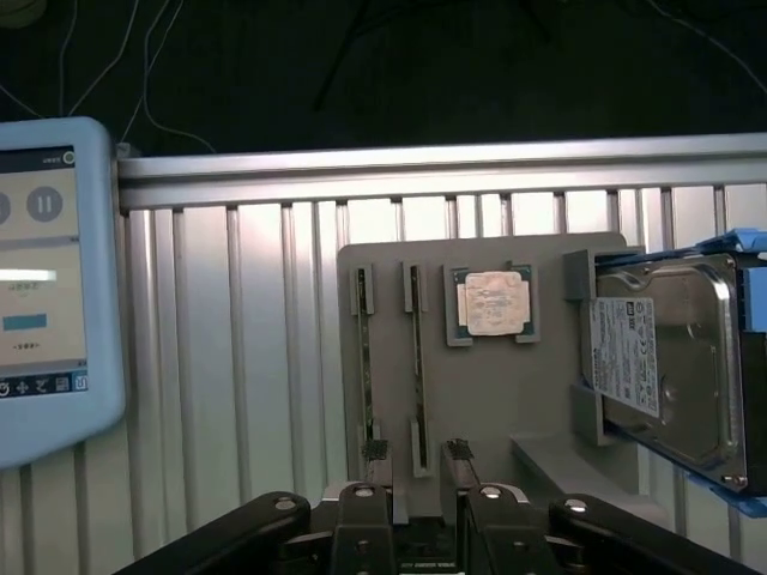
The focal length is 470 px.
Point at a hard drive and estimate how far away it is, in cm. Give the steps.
Location: (696, 407)
Endpoints: (678, 254), (678, 464)
Span in the image = 464 - 254 = 210 px
Physical span ≈ 10.1 cm
Depth = focal length × physical span / span in the image = 470 × 10.1 / 210 = 22.6 cm
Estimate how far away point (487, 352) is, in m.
0.335
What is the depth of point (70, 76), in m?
1.220
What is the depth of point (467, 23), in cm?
119.0
